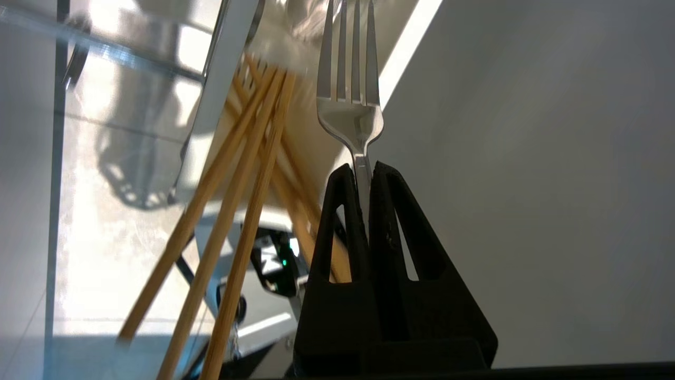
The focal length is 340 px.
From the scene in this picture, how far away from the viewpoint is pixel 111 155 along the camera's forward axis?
72.2 cm

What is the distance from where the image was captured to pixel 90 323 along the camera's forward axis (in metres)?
0.979

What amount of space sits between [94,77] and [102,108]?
0.062 metres

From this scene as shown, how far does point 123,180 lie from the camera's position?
2.491 ft

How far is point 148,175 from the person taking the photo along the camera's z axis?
0.765 meters

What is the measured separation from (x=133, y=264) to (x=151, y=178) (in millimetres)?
276

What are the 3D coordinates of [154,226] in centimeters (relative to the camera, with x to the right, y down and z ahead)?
(-44.9, 8.1, 84.4)

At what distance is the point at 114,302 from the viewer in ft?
3.129

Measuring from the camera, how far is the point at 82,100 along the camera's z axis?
646 millimetres

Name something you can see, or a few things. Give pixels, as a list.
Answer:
- fork [349,113]
- chopsticks [237,200]

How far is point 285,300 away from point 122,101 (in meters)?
0.519

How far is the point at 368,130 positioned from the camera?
0.138m

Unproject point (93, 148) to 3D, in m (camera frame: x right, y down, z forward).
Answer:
(-0.503, -0.094, 0.704)

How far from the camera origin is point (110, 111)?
66.9cm
